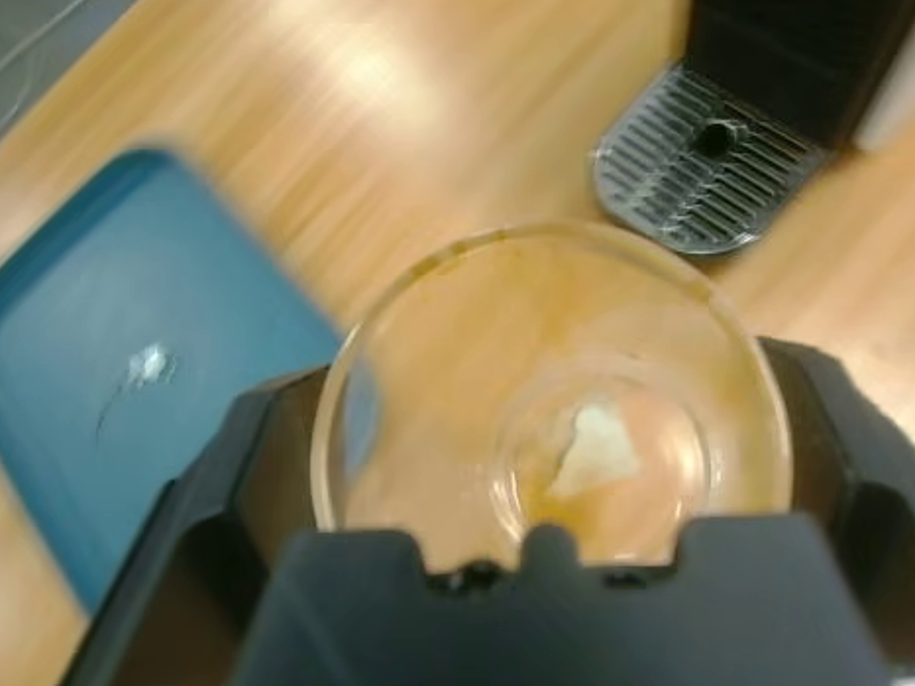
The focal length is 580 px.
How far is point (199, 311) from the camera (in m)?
0.303
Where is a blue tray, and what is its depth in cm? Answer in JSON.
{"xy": [108, 344], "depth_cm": 30.7}
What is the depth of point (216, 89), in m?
0.338
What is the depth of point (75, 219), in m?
0.326
